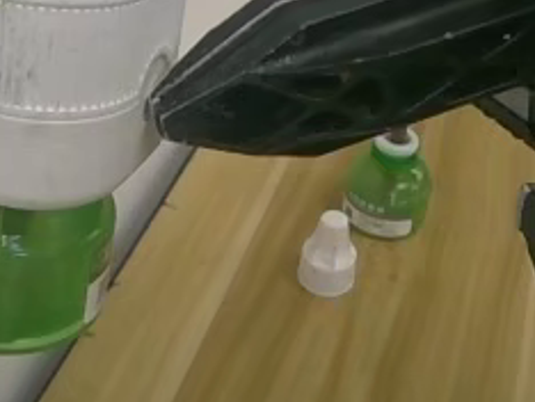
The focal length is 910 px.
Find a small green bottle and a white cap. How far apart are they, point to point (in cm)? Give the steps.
Small green bottle: pixel (392, 181), depth: about 46.7 cm
White cap: pixel (330, 252), depth: about 43.7 cm
Difference in the image plane: about 5.1 cm
Depth difference = 46.7 - 43.7 = 3.0 cm
Distance = sqrt(difference in the image plane^2 + depth difference^2) = sqrt(5.1^2 + 3.0^2) = 5.9 cm
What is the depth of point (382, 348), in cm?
41.6
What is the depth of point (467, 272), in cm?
45.4
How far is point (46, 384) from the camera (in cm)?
42.0
